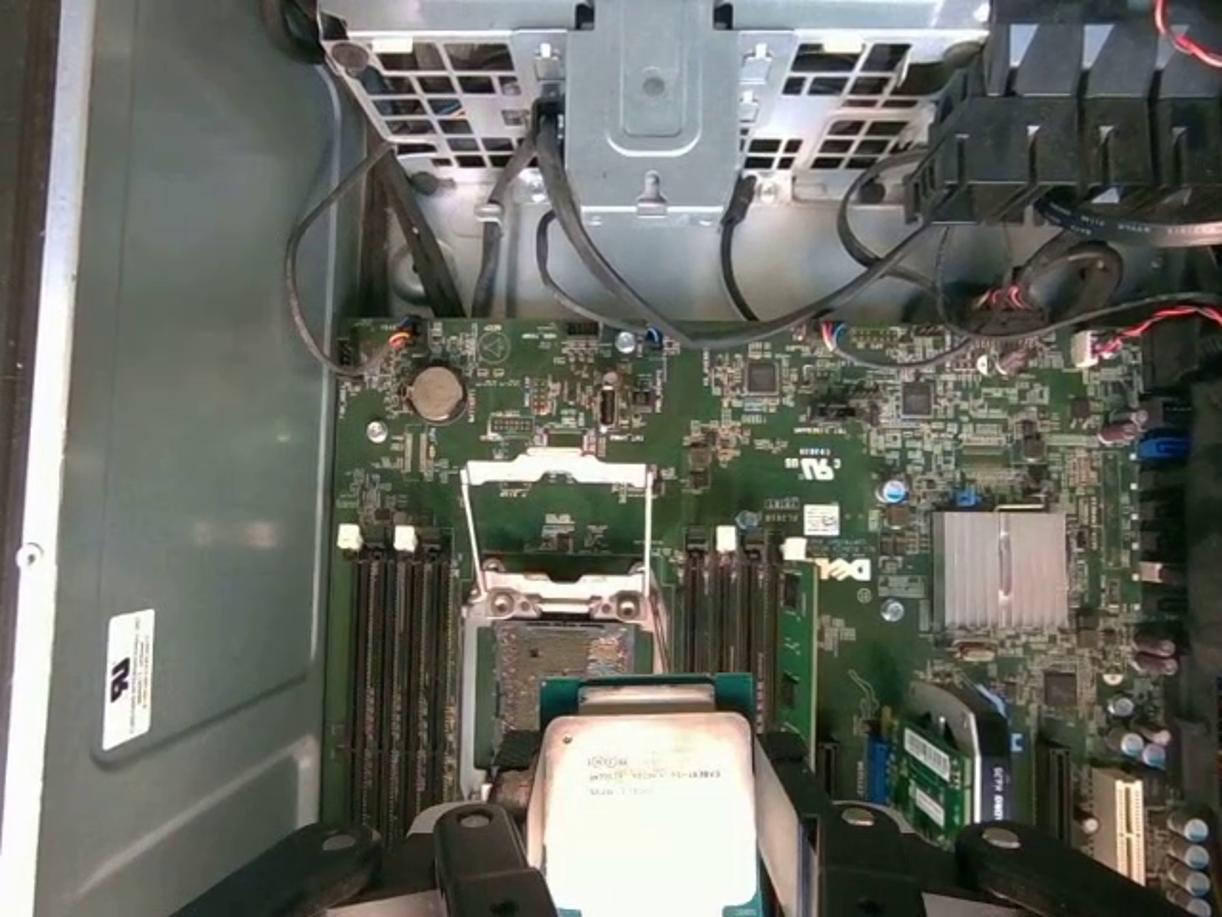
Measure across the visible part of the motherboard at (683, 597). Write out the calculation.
Real span ≈ 30.7 cm
Opposite edges: (332, 588), (1175, 610)
Apparent span = √((1175 - 332)² + (610 - 588)²) = 843 px
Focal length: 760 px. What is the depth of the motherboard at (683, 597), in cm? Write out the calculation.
Depth = focal length · real span / apparent span = 760 · 30.7 / 843 = 27.7 cm
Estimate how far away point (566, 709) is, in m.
0.16
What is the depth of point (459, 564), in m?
0.28
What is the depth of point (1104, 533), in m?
0.28
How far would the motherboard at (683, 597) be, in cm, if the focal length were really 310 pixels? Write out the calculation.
Depth = focal length · real span / apparent span = 310 · 30.7 / 843 = 11.3 cm
